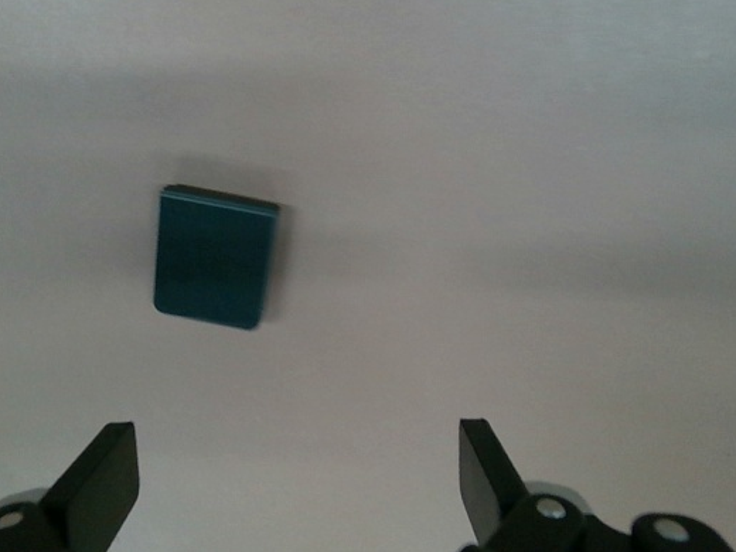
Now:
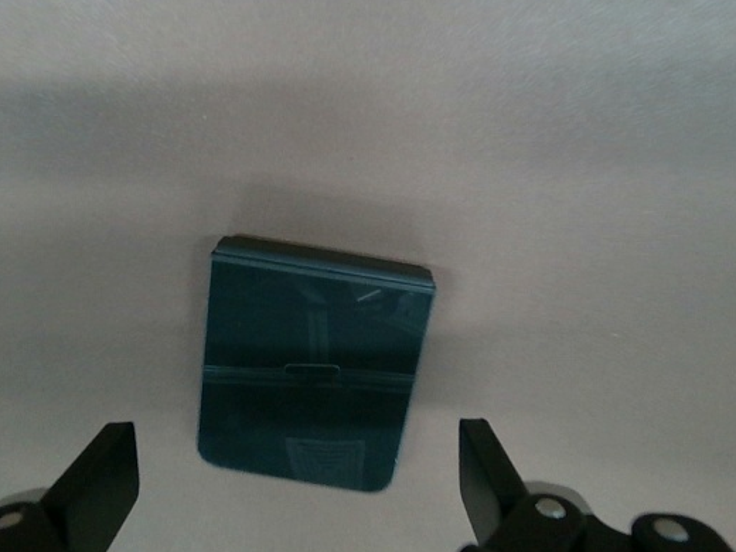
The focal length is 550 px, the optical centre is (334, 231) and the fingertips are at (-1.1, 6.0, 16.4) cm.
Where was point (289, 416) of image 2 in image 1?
[203, 282]
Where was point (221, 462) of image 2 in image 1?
[166, 308]
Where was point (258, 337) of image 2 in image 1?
[188, 240]
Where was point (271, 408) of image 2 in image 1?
[194, 278]
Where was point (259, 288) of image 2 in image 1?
[188, 212]
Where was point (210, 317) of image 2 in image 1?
[160, 230]
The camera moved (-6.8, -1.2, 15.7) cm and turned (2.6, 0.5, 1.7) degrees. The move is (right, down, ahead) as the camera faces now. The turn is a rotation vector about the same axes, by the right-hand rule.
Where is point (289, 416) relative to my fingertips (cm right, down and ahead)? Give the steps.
Same point in image 1: (203, 282)
Lens distortion: small
Corrected for the turn = (203, 282) rotated by (-2.6, -0.5, -1.7) degrees = (199, 311)
Shift in y = 311 - 416 = -105 px
Pixels from centre = 311 - 231 = 80 px
Depth = (focal length × move down - pixels from centre × move ahead) / shift = (550 × (-1.2) - 80 × 15.7) / (-105) = (-660 - 1256) / (-105) = -1916 / (-105) = 18.2 cm
Right of the camera = (x - centre x) × depth / focal length = (289 - 334) × 18.2 / 550 = -1.5 cm
Down from the camera = (y - centre y) × depth / focal length = (416 - 231) × 18.2 / 550 = 6.1 cm
Offset = (right, down, depth) - fingertips = (-1.5, 6.1, 18.2) - (-1.1, 6.0, 16.4) = (-0.4, 0.1, 1.8) cm
Would the fingertips close on that exact spot? no
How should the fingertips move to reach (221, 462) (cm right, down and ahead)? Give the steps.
Same point in image 1: (166, 308)
Lens distortion: small
Corrected for the turn = (166, 308) rotated by (-2.6, -0.5, -1.7) degrees = (162, 339)
Shift in y = 339 - 462 = -123 px
Pixels from centre = 339 - 231 = 108 px
Depth = (focal length × move down - pixels from centre × move ahead) / shift = (550 × (-1.2) - 108 × 15.7) / (-123) = (-660 - 1695.6) / (-123) = -2355.6 / (-123) = 19.2 cm
Right of the camera = (x - centre x) × depth / focal length = (221 - 334) × 19.2 / 550 = -3.9 cm
Down from the camera = (y - centre y) × depth / focal length = (462 - 231) × 19.2 / 550 = 8.1 cm
Offset = (right, down, depth) - fingertips = (-3.9, 8.1, 19.2) - (-1.1, 6.0, 16.4) = (-2.8, 2.1, 2.8) cm
Would the fingertips close on that exact spot? no
